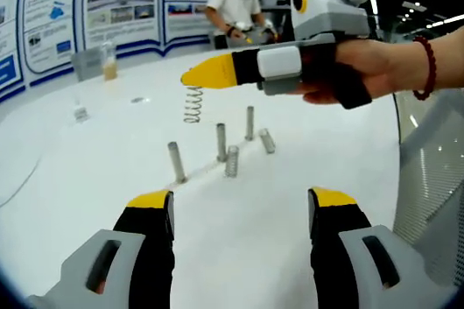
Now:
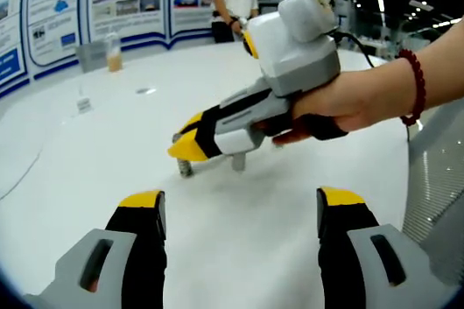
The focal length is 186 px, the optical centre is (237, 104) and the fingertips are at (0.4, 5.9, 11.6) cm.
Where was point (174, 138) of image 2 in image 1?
[170, 146]
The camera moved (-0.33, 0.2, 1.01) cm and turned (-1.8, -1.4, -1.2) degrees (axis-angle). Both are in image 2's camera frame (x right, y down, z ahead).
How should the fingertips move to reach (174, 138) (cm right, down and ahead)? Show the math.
Match in image 1: (170, 146)
Lens distortion: small
Corrected for the turn = (170, 146) rotated by (1.8, 1.4, 1.2) degrees = (175, 138)
Shift in x = 175 − 174 = 1 px, too small to triangulate
Estimated depth ≈ 18.8 cm
Right of the camera ≈ -6.7 cm
Down from the camera ≈ 3.7 cm
Offset = (right, down, depth) − fingertips = (-6.7, 3.7, 18.8) − (0.4, 5.9, 11.6) = (-7.1, -2.2, 7.2) cm
Between the fingers? no
